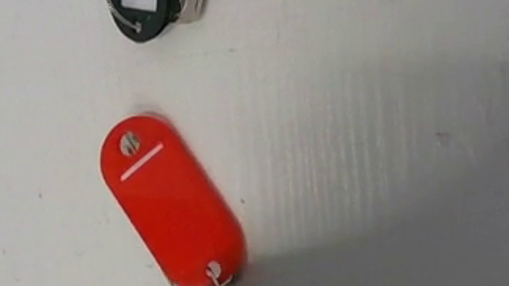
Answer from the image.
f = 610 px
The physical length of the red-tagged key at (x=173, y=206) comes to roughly 1.9 inches.
